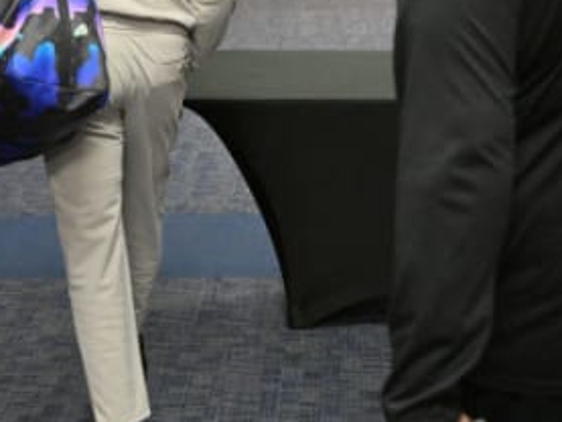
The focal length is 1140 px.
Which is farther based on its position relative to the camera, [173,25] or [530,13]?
[173,25]

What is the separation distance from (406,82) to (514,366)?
0.32 metres

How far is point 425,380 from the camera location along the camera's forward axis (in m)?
1.12

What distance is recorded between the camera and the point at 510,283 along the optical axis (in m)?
1.15

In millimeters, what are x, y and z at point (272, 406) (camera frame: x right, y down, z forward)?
(-21, 490, 2914)

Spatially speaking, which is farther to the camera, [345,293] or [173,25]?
[345,293]

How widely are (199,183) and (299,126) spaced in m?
1.79

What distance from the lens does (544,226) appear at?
112cm

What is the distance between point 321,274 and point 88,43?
1.26 meters

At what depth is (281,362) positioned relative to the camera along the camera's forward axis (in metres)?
3.14

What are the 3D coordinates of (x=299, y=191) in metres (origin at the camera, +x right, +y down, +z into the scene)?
(0.05, -0.05, 3.09)

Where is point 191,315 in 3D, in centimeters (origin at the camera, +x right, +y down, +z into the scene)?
(-27, 31, 345)

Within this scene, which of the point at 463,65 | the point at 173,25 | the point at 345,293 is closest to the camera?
the point at 463,65

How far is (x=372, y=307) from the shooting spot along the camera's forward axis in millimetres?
3320

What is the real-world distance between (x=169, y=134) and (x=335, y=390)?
865 millimetres

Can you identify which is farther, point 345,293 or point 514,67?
point 345,293

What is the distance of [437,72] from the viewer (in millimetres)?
1037

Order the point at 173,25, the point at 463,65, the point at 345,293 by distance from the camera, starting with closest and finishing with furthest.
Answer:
the point at 463,65 → the point at 173,25 → the point at 345,293

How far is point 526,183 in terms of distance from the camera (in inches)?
43.9

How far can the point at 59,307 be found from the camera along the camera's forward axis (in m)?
3.54

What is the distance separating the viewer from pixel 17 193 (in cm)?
459

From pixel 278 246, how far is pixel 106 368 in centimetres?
84

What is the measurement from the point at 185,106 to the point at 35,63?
0.70 meters
